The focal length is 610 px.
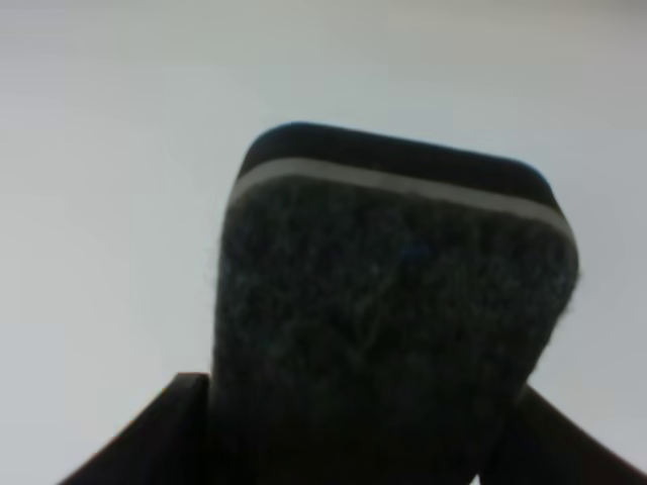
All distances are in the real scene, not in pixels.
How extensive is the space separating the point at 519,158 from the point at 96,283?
0.733 ft

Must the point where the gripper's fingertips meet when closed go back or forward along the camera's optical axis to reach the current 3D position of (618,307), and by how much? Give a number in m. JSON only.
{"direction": "forward", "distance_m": 0.151}

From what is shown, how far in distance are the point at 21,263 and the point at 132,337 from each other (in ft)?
0.252

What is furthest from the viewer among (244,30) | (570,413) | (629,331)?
(244,30)

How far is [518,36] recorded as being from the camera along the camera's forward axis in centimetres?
27.7

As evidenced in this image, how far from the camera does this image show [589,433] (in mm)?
101

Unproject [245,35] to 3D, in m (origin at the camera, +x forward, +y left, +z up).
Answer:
(0.305, 0.038, 0.105)

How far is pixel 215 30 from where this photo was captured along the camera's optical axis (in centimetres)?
30.8

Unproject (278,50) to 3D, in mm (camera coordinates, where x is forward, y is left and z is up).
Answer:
(301, 21, 97)

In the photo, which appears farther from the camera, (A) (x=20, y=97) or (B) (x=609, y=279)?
(A) (x=20, y=97)

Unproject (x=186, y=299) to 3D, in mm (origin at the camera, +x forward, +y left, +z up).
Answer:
(315, 70, -27)

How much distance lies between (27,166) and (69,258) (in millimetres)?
56

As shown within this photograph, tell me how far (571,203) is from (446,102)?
7.3 centimetres

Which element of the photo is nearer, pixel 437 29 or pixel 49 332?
pixel 437 29

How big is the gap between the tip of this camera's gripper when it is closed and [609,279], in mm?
196

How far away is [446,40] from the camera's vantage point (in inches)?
11.17

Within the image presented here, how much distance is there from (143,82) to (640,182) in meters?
0.244

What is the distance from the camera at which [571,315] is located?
0.901ft

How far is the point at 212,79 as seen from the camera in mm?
310

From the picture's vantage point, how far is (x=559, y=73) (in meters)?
0.274

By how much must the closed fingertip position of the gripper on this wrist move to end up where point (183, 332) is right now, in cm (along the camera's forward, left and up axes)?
(19.6, 7.6, -1.4)

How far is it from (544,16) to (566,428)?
8.87 inches

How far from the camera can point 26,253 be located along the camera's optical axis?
335 millimetres

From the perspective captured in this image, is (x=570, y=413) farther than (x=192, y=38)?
No

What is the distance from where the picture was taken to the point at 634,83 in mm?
268

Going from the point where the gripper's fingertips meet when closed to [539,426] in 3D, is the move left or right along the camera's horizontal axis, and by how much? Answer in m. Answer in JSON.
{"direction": "right", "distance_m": 0.031}

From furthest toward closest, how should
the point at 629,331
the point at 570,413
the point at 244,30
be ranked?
the point at 244,30
the point at 629,331
the point at 570,413
